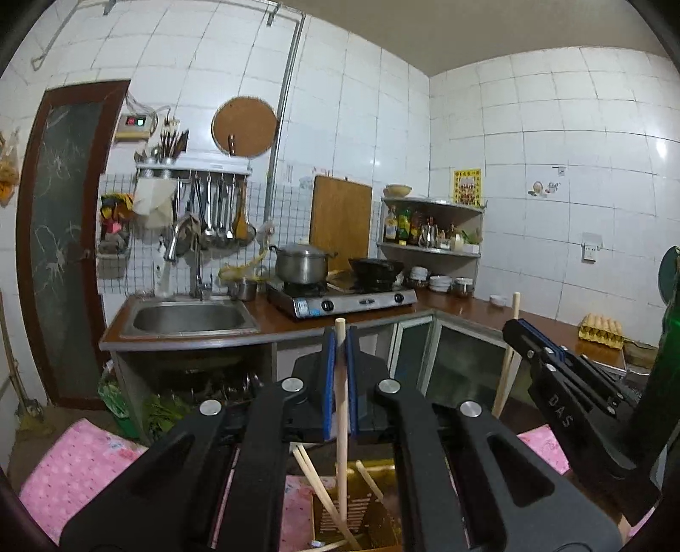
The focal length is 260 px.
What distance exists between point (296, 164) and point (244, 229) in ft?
1.639

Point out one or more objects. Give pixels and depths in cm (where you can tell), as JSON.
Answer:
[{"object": "pink floral tablecloth", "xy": [77, 467]}, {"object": "wooden chopstick", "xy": [341, 446]}, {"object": "steel sink", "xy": [187, 316], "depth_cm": 91.3}, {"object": "yellow slotted utensil holder", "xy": [383, 522]}, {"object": "gas stove", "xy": [344, 297], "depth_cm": 113.1}]

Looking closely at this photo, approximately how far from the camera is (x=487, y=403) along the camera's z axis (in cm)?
108.2

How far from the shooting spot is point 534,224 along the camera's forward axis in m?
1.358

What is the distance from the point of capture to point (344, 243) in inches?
65.56

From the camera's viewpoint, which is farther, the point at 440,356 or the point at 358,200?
the point at 358,200

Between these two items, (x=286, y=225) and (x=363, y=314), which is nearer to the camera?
(x=363, y=314)

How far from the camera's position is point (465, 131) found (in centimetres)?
173.1

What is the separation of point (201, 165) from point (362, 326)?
3.466 ft

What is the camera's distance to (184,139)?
1.028 metres

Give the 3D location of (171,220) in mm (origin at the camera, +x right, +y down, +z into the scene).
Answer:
(-786, -237, 1036)

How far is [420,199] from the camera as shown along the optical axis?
5.420ft

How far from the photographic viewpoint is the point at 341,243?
5.436 feet

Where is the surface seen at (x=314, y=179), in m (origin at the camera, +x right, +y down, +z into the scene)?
(-0.149, -0.546, 1.505)

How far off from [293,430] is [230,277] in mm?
1308

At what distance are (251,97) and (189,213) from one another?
2.535ft

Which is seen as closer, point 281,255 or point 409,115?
point 281,255

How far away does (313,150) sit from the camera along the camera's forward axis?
4.807 ft
